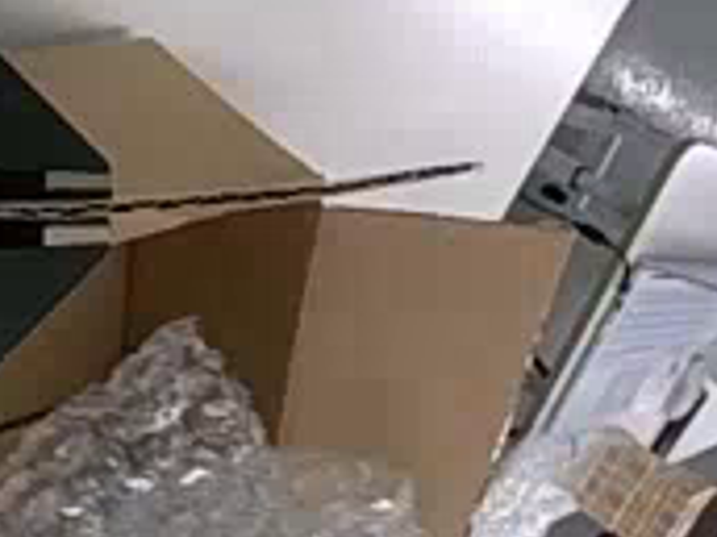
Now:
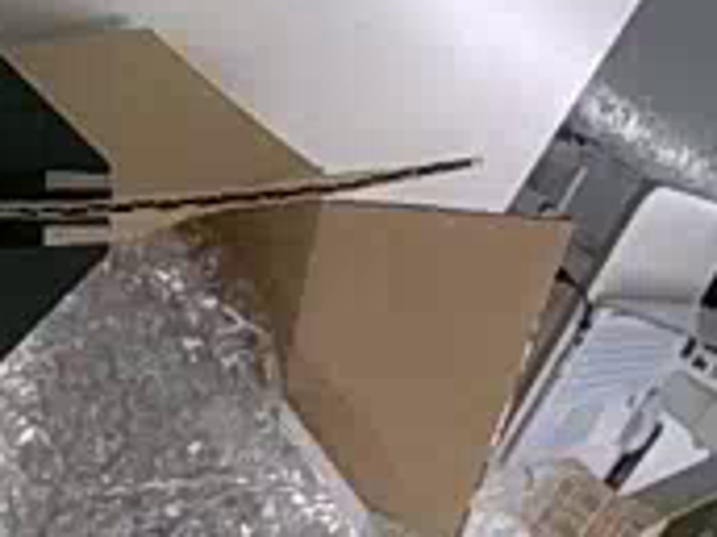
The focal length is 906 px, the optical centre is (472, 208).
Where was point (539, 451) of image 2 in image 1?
[583, 418]
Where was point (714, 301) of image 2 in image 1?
out of view
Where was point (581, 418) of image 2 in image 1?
[624, 385]
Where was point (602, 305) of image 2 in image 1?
[641, 267]
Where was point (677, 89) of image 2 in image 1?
[711, 55]
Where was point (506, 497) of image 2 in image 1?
[551, 465]
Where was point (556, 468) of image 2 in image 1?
[600, 435]
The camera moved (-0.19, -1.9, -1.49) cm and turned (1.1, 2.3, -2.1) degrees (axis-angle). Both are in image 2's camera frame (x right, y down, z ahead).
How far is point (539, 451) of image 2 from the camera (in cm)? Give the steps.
In image 1: (583, 418)
Lens distortion: small
With the camera's turn undone = (583, 418) rotated by (-1.1, -2.3, 2.1) degrees = (539, 439)
Disparity in y = 439 − 451 = -12 px
Pixels from centre = 439 − 208 = 231 px
Depth = (focal length × move down − pixels from centre × move ahead) / disparity = (906 × (-1.9) − 231 × (-1.49)) / (-12) = (-1721.4 − (-344.19)) / (-12) = -1377.21 / (-12) = 114.8 cm
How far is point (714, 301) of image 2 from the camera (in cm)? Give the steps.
In image 1: out of view, so can't triangulate
Depth ≈ 142.1 cm
